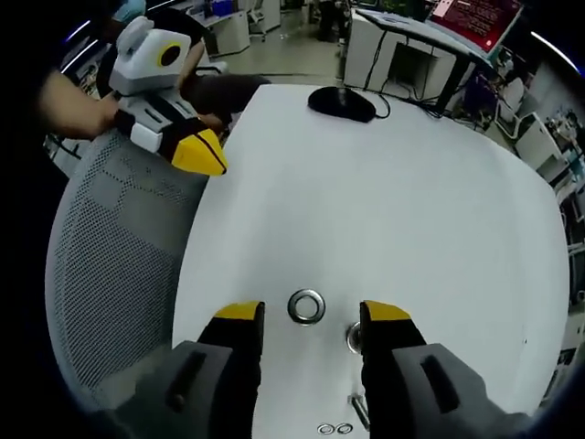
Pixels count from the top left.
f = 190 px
<question>Distance of pixel (x=460, y=180) from the lens?
A: 13 centimetres
B: 23 centimetres
C: 41 centimetres</question>
<answer>B</answer>
<question>Pixel (x=148, y=229) nearer to the lens than pixel (x=318, y=114)?
A: No
B: Yes</question>
<answer>B</answer>
<question>For this image, determine the depth of pixel (x=265, y=208).
A: 36 centimetres
B: 21 centimetres</question>
<answer>B</answer>
<question>I want the one farther from the camera, pixel (x=426, y=182) or pixel (x=345, y=362).
A: pixel (x=426, y=182)
B: pixel (x=345, y=362)</question>
<answer>A</answer>
<question>So how far away from us is pixel (x=377, y=306) in this picture?
A: 9 centimetres
B: 22 centimetres
C: 14 centimetres</question>
<answer>A</answer>
<question>Estimate how far pixel (x=318, y=114) lies from pixel (x=426, y=182) in the physical scene.
A: 39 centimetres
B: 19 centimetres</question>
<answer>B</answer>
<question>Estimate, in the real 3D scene, the distance from pixel (x=377, y=306) to pixel (x=265, y=208).
A: 16 centimetres
B: 11 centimetres</question>
<answer>A</answer>
